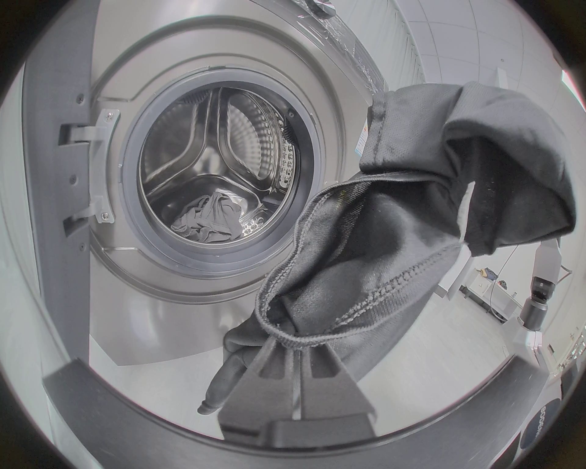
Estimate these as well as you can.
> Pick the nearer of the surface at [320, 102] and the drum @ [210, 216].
the surface at [320, 102]
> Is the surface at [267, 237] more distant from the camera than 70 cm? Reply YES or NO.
NO
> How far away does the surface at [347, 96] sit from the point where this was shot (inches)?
9.5 in
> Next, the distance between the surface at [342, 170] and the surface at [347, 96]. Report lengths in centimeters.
16.2 cm
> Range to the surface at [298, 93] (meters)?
0.201 m
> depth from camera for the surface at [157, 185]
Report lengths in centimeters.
35.8 cm
